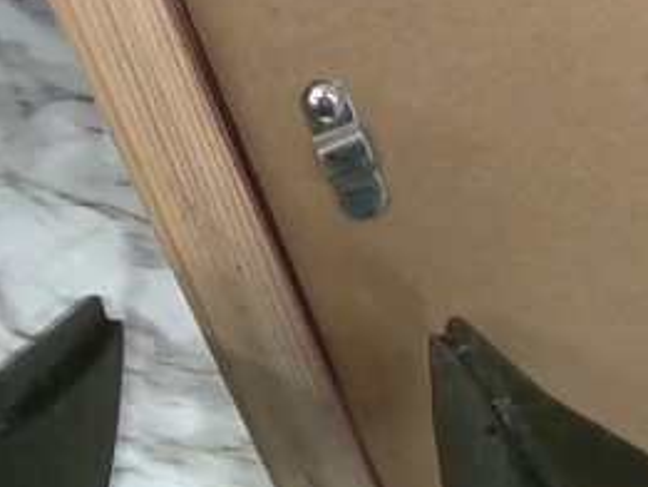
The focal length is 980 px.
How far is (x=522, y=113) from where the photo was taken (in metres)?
0.141

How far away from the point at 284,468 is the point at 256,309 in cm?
2.4

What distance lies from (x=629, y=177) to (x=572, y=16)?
2.6 cm

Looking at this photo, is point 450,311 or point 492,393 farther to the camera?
point 450,311

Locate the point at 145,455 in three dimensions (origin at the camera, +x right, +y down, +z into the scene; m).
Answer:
(-0.049, 0.058, 0.269)

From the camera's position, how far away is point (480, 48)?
0.452ft

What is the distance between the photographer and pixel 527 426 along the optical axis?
10.0cm

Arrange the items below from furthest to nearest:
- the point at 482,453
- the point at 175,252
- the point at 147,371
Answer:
1. the point at 147,371
2. the point at 175,252
3. the point at 482,453

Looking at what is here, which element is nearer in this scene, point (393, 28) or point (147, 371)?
point (393, 28)

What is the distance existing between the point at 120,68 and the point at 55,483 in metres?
0.052

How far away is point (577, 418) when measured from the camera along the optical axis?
0.339ft

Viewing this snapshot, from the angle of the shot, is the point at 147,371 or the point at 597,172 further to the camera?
the point at 147,371

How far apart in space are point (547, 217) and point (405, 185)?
2.2cm

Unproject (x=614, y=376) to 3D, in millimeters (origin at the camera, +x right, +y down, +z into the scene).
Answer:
(47, 21, 158)

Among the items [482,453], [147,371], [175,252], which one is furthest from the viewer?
[147,371]

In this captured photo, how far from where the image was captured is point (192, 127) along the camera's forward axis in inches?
5.06

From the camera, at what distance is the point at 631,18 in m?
0.136

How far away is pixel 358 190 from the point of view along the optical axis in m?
0.143

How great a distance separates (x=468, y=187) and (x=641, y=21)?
3.4 centimetres

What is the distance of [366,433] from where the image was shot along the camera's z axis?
15.6 cm

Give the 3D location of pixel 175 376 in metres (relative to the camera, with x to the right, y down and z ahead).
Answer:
(-0.040, 0.036, 0.264)

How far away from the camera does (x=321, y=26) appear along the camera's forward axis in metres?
0.136

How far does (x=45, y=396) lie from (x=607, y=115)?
87 millimetres
